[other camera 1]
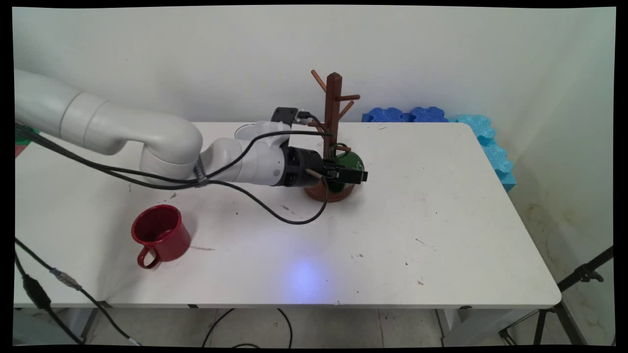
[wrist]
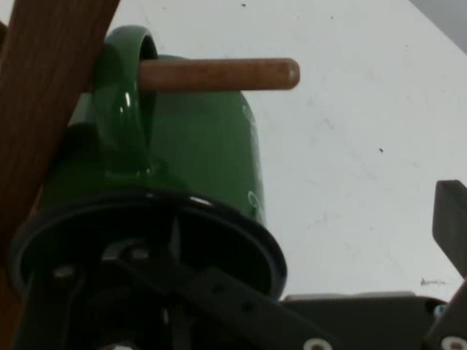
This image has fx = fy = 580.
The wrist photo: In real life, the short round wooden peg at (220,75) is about 44mm long.
